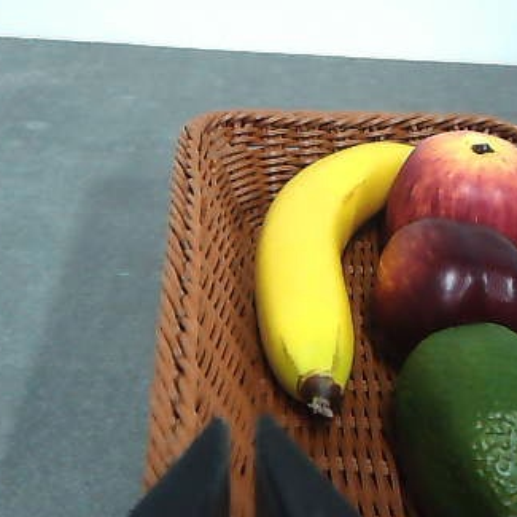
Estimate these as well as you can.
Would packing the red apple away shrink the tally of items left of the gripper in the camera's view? no
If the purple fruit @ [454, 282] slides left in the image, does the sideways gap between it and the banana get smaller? yes
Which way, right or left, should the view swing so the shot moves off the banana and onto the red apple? right
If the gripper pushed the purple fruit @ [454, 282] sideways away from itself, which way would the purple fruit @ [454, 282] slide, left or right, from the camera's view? right
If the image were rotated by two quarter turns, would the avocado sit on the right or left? left
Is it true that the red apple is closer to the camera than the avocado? no
